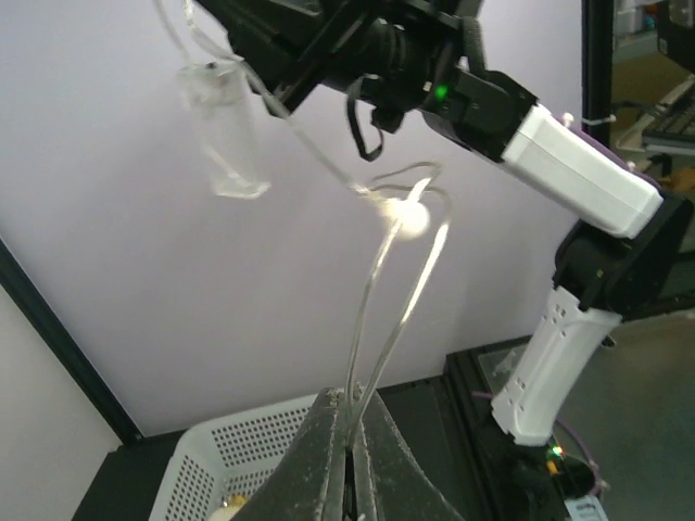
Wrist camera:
> Any idea how far the spot at pixel (383,341) is from the spot at pixel (579,422)? Give it in centimetres.
It comes to 36.5 centimetres.
> Check which of the spot at pixel (217,347) and the spot at pixel (579,422) is farther from the camera.
The spot at pixel (217,347), I'd say.
> Say how far the spot at pixel (76,78) is from the spot at pixel (573,275). Give it in centimetres.
73.3 centimetres
> The spot at pixel (76,78) is it farther from camera than the spot at pixel (383,341)?
Nope.
> Give the depth of the spot at pixel (330,233) relative to the camera. Give it in centimetres.
About 75.0 centimetres.
> How distant is the spot at pixel (330,233) from the spot at pixel (173,353)? Give it in centimetres.
I get 41.5 centimetres.
